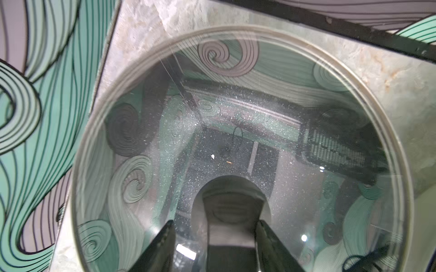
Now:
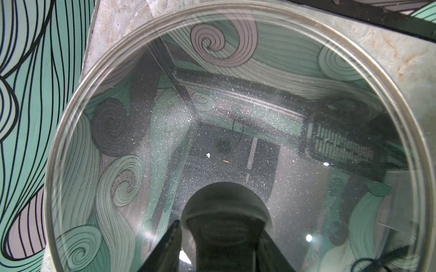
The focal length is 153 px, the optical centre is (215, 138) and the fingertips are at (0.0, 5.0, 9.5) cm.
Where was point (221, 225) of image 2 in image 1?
[228, 204]
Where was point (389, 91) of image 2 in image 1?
[370, 103]
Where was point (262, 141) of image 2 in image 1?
[262, 144]
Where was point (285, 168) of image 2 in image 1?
[283, 170]
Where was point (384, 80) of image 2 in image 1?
[366, 93]
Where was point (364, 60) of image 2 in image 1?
[349, 75]
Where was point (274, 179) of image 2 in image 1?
[273, 179]
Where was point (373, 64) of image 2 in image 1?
[356, 79]
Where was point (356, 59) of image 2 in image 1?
[342, 74]
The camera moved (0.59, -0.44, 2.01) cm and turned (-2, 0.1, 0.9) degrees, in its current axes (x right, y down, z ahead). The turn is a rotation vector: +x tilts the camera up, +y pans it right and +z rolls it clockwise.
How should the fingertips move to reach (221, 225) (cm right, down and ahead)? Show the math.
Same point in image 1: (228, 204)
Lens distortion: small
With the camera's turn undone = (228, 204) rotated by (2, -0.1, -0.9) degrees = (229, 198)
Disparity in y = 198 − 225 = -27 px
Pixels from centre = 198 − 138 = 60 px
Depth = (focal length × move down − pixels from centre × move ahead) / disparity = (153 × (-0.44) − 60 × 2.01) / (-27) = (-67.32 − 120.6) / (-27) = -187.92 / (-27) = 7.0 cm
Right of the camera ≈ 0.3 cm
Down from the camera ≈ 3.7 cm
From the fingertips = (right, down, depth) − fingertips = (0.3, 3.7, 7.0) − (0.0, 5.0, 9.5) = (0.3, -1.3, -2.5) cm
If I closed now, would that point be between the fingertips? no
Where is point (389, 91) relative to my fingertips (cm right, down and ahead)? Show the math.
Same point in image 1: (370, 103)
Lens distortion: small
With the camera's turn undone = (370, 103) rotated by (2, -0.1, -0.9) degrees = (370, 95)
Disparity in x = 370 − 389 = -19 px
Pixels from centre = 370 − 215 = 155 px
Depth = (focal length × move right − pixels from centre × move ahead) / disparity = (153 × 0.59 − 155 × 2.01) / (-19) = (90.27 − 311.55) / (-19) = -221.28 / (-19) = 11.6 cm
Right of the camera ≈ 13.3 cm
Down from the camera ≈ -3.4 cm
From the fingertips = (right, down, depth) − fingertips = (13.3, -3.4, 11.6) − (0.0, 5.0, 9.5) = (13.3, -8.4, 2.1) cm
If I closed now, would that point be between the fingertips? no
